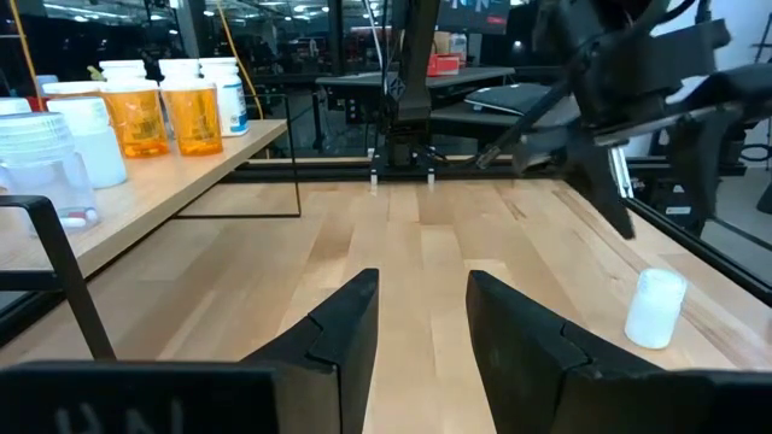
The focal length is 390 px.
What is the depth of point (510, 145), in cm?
73.2
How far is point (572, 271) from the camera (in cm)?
43.3
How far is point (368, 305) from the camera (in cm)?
8.3
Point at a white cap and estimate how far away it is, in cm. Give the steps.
Position in the image: (85, 110)
Edges: (77, 98), (81, 134)
Apparent span = sqrt((81 - 77)^2 + (134 - 98)^2) = 36 px
Actual span ≈ 2.4 cm
Distance from the camera = focal length * actual span / apparent span = 390 * 2.4 / 36 = 26.0 cm
